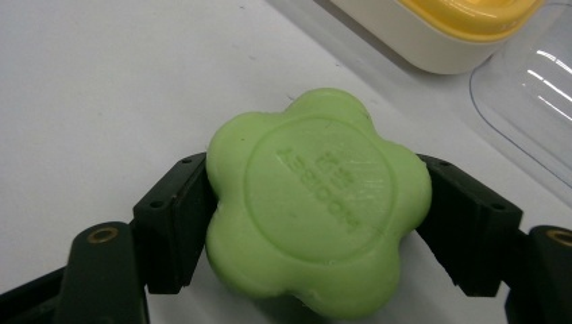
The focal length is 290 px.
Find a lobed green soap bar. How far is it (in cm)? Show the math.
Position in the image: (323, 188)
Edges: (208, 170), (415, 225)
Apparent size = √((415 − 208)² + (225 − 170)²) = 214 px
Physical size ≈ 5.0 cm
Depth = focal length × physical size / apparent size = 290 × 5.0 / 214 = 6.8 cm
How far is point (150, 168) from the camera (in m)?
0.108
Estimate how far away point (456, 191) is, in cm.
7.3
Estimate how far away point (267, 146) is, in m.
0.068
